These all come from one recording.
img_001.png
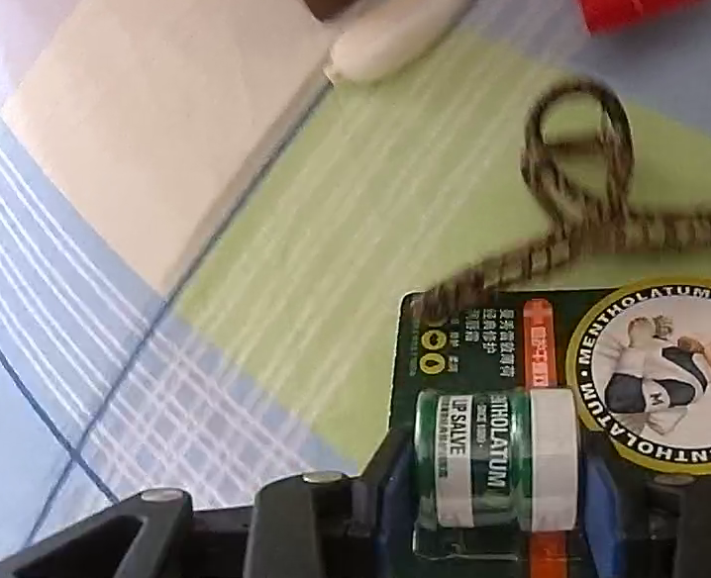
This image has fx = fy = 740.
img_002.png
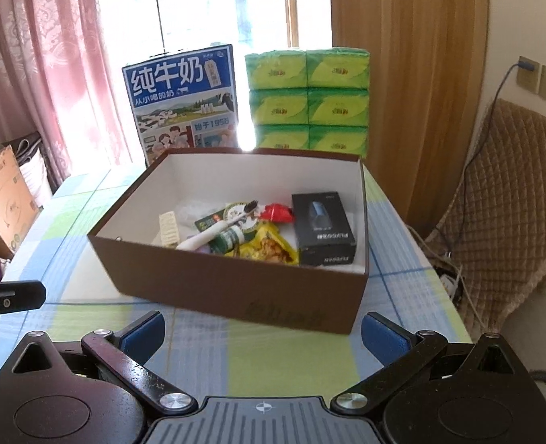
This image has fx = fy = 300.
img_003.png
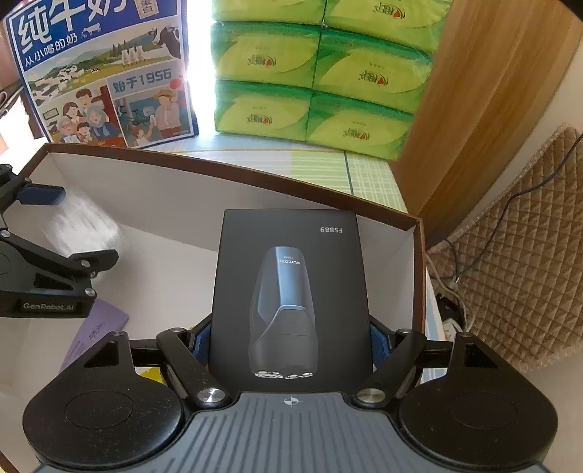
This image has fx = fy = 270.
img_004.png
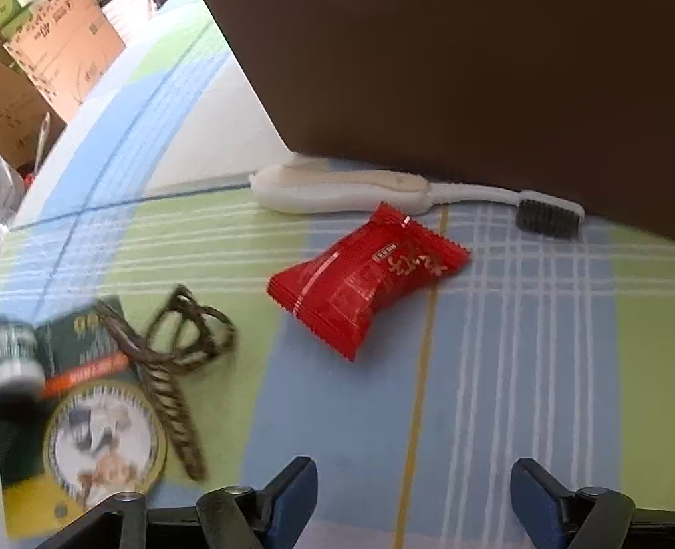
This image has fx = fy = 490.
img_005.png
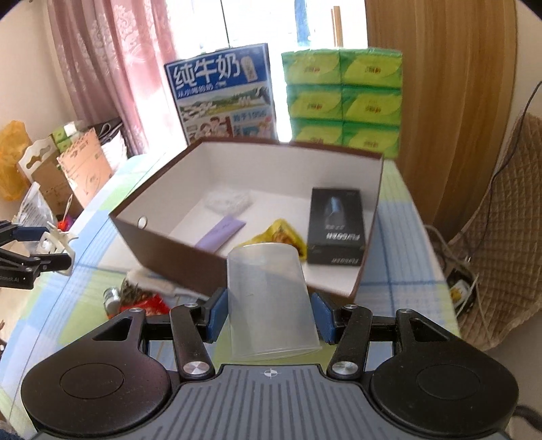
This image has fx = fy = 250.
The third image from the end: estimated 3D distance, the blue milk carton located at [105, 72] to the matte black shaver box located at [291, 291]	332 mm.
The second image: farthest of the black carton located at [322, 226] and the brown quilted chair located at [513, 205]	The brown quilted chair.
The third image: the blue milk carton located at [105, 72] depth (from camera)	214 mm.
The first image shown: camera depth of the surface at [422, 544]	147 mm.
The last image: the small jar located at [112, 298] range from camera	325 mm.
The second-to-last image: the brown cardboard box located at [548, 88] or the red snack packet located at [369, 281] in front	The brown cardboard box.
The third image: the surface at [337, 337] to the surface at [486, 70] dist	549 mm.
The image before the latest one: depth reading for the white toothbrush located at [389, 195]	237 mm.
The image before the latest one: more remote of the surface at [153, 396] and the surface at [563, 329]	The surface at [153, 396].
